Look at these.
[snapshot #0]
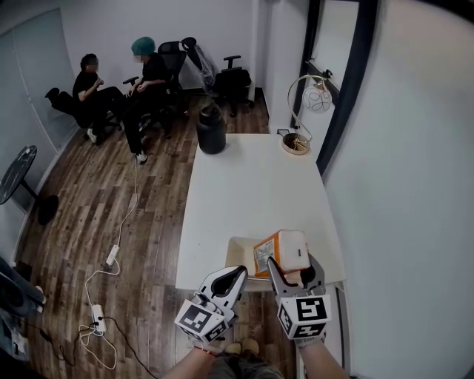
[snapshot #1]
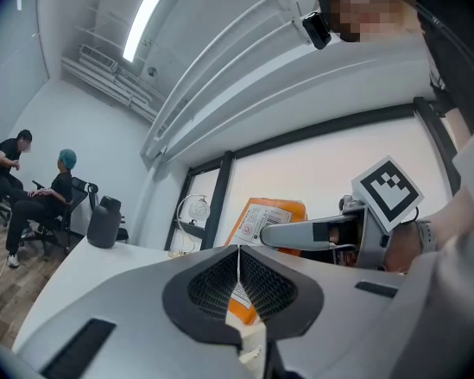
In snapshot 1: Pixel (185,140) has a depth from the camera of 1.7 m.
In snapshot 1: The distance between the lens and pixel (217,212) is 1.2 m.
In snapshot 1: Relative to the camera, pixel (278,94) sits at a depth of 0.7 m.
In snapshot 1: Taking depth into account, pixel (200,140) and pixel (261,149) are 0.7 m apart.
